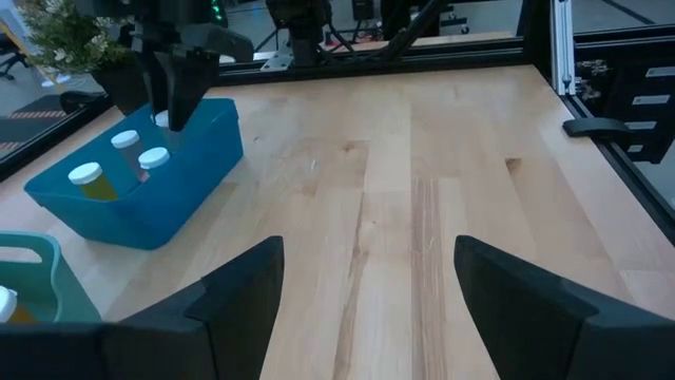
Operator: Bucketing x into two bins where bin 0 is the left half, which does the white cap at (85,173) fall in, column 1 or column 0?
Robot: Column 0.
Operator: Imagine arms parked at each side of the frame. Which arm, right or left, would need to stretch more to reach the blue bin at (137,222)?
Robot: Right.
